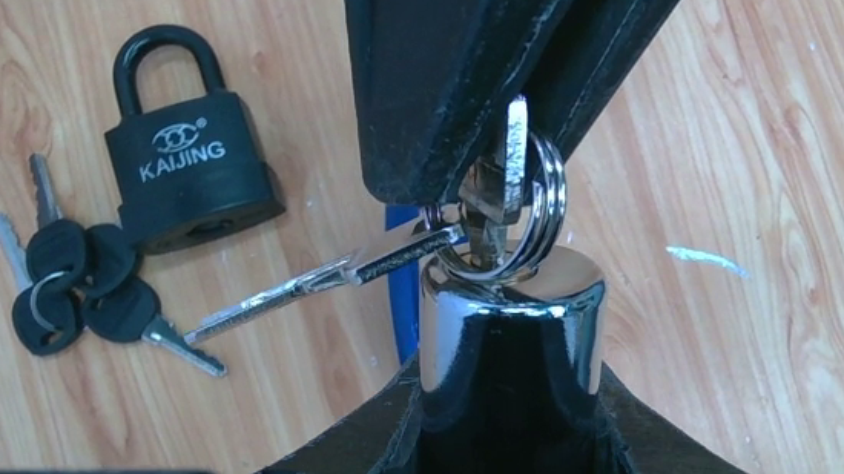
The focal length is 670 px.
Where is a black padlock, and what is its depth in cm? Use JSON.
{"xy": [194, 175], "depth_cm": 24.3}
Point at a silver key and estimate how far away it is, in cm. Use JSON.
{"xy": [45, 190], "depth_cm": 26.7}
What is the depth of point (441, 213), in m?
0.088
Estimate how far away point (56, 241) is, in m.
0.254
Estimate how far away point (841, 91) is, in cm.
27.4
